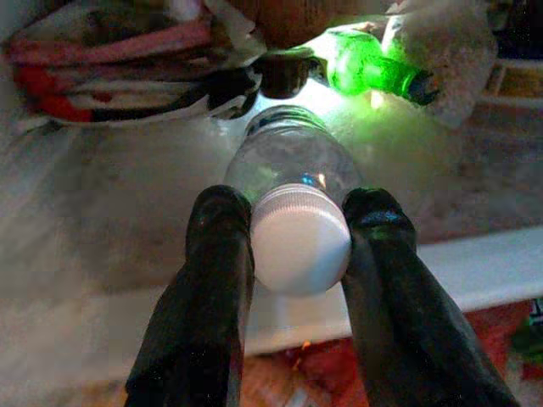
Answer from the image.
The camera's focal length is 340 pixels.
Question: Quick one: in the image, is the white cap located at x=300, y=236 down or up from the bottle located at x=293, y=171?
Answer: down

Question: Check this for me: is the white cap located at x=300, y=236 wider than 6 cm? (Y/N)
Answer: N

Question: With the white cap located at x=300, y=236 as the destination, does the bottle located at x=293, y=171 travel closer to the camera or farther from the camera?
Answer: closer

